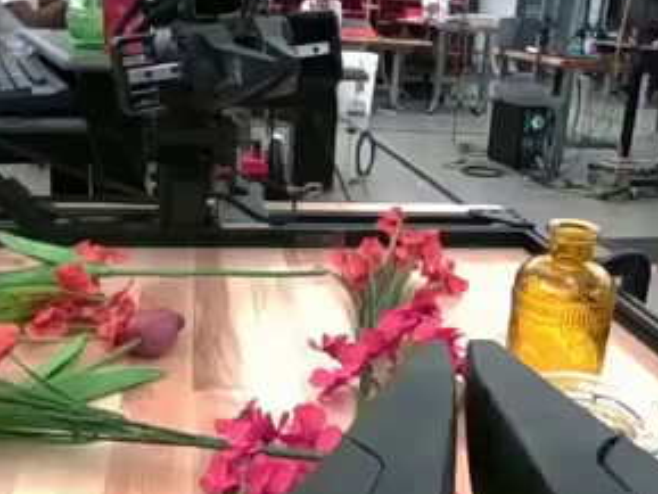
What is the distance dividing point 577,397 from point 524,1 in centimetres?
525.0

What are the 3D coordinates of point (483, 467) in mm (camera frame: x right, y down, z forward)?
(18, 26, 86)

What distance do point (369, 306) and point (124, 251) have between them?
27.7 centimetres

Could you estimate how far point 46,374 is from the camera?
1.559 feet

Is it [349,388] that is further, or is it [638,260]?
[638,260]

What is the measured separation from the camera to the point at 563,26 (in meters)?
5.12

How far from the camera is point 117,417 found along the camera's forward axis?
422 mm

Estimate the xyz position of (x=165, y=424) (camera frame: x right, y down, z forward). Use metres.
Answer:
(-0.095, 0.104, 0.443)

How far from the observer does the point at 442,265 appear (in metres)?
0.68

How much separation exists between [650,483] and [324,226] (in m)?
0.74

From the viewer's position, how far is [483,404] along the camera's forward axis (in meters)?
0.09

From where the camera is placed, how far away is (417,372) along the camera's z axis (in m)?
0.09

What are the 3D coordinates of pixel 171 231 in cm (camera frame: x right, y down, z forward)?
(-15.6, -1.6, 76.5)

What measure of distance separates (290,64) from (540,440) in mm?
499

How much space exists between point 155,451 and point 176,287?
23.9 cm

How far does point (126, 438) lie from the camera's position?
1.373ft

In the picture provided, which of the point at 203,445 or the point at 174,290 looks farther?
the point at 174,290

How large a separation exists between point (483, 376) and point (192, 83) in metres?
0.51

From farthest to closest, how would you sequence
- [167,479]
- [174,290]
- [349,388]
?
[174,290] → [349,388] → [167,479]

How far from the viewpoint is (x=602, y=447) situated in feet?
0.23

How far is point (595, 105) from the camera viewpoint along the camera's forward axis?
5182 mm

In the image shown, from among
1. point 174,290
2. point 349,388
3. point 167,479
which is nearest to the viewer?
point 167,479
